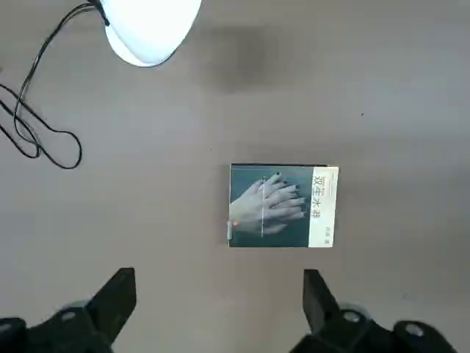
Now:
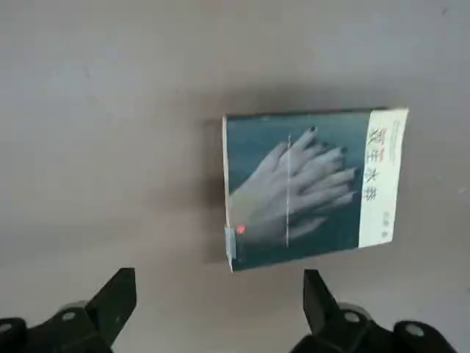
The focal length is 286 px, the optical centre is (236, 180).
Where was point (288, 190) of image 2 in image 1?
[263, 205]
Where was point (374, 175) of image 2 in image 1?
[318, 203]
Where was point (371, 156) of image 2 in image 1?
[315, 191]
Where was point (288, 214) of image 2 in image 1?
[263, 219]
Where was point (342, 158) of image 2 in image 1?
[296, 191]
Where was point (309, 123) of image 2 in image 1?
[276, 170]
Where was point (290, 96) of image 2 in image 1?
[269, 155]
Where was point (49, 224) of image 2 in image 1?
[142, 209]
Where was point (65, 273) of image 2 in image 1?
[145, 236]
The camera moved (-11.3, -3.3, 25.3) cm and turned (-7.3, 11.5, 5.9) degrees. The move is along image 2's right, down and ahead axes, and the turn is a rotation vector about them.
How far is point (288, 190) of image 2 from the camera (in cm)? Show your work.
In image 1: (263, 205)
Lens distortion: small
With the camera's turn undone = (263, 205) rotated by (7.3, -11.5, -5.9) degrees = (206, 169)
Parallax in x = 206 - 288 = -82 px
Pixels from centre = 206 - 236 = -30 px
Depth = (focal length * move right - pixels from centre * move ahead) / parallax = (286 * (-11.3) - (-30) * 25.3) / (-82) = (-3231.8 - (-759)) / (-82) = -2472.8 / (-82) = 30.2 cm
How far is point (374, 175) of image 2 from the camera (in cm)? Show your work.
In image 1: (318, 203)
Lens distortion: small
With the camera's turn undone = (318, 203) rotated by (7.3, -11.5, -5.9) degrees = (258, 161)
Parallax in x = 258 - 374 = -116 px
Pixels from centre = 258 - 236 = 22 px
Depth = (focal length * move right - pixels from centre * move ahead) / parallax = (286 * (-11.3) - 22 * 25.3) / (-116) = (-3231.8 - 556.6) / (-116) = -3788.4 / (-116) = 32.7 cm
